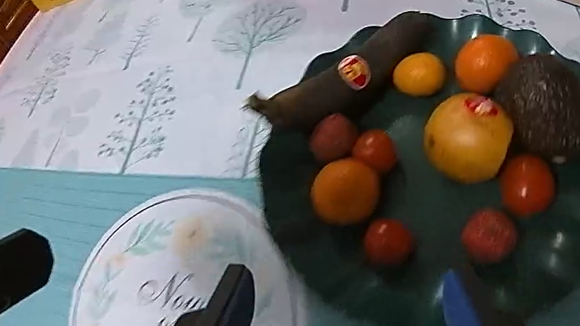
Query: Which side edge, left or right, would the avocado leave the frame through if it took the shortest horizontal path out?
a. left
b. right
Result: b. right
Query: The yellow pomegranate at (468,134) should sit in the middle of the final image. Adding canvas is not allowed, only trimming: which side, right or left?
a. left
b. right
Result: a. left
